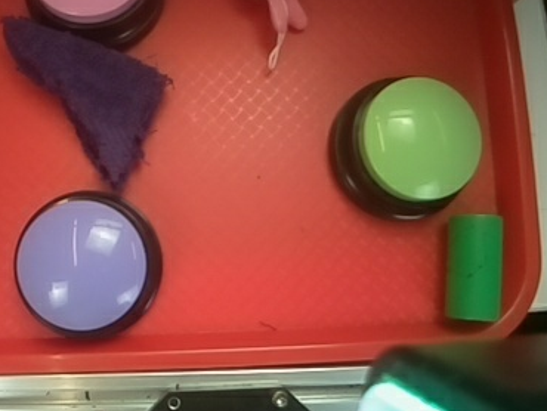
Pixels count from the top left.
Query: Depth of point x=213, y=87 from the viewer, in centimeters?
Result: 31.0
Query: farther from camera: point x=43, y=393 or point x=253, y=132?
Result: point x=253, y=132
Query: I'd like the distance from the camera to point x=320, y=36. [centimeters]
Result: 33.0
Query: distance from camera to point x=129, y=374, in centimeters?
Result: 26.8
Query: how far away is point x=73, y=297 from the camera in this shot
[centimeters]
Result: 24.4
